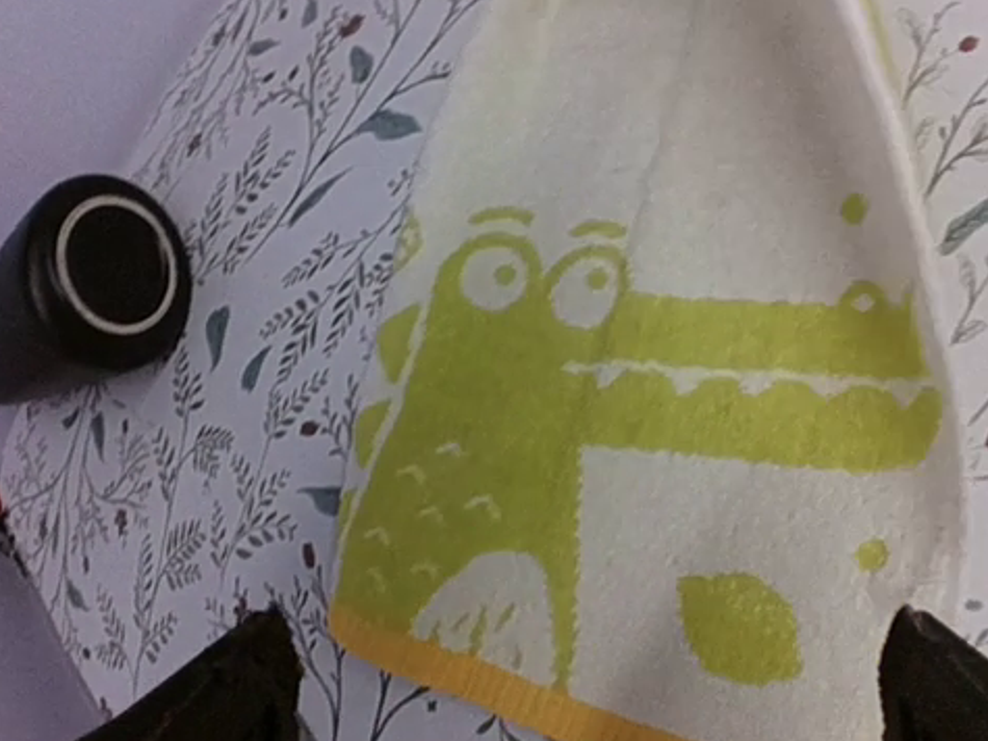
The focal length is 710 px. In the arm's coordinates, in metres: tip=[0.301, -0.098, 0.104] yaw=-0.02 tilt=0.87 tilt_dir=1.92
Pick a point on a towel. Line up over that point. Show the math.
Towel: pixel (656, 488)
Going straight down, the gripper lands at: (734, 605)
Gap right in the picture ≈ -0.023 m
Gap up in the picture ≈ 0.034 m
Picture right, in the arm's axes = (cos(yaw), sin(yaw)) = (cos(-0.02), sin(-0.02)) = (1.000, -0.020)
Picture up, in the arm's axes = (-sin(yaw), cos(yaw)) = (0.020, 1.000)
Move = gap right × picture right + gap up × picture up = -0.023 × (1.000, -0.020) + 0.034 × (0.020, 1.000) = (-0.022, 0.034) m
Target = tip + move = (0.301, -0.098) + (-0.022, 0.034) = (0.279, -0.064) m
Length of the move = √((-0.022)² + 0.034²) = 0.040 m
Already lined up (within 0.02 m)? 0.040 ≥ 0.02, so no
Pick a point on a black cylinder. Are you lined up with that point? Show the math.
Black cylinder: pixel (82, 298)
Going straight down, the gripper lands at: (734, 605)
Gap right in the picture ≈ -0.260 m
Gap up in the picture ≈ 0.107 m
Picture right, in the arm's axes = (cos(yaw), sin(yaw)) = (cos(-0.02), sin(-0.02)) = (1.000, -0.020)
Picture up, in the arm's axes = (-sin(yaw), cos(yaw)) = (0.020, 1.000)
Move = gap right × picture right + gap up × picture up = -0.260 × (1.000, -0.020) + 0.107 × (0.020, 1.000) = (-0.258, 0.112) m
Target = tip + move = (0.301, -0.098) + (-0.258, 0.112) = (0.043, 0.014) m
Length of the move = √((-0.258)² + 0.112²) = 0.281 m
Lined up (within 0.02 m)? 0.281 ≥ 0.02, so no
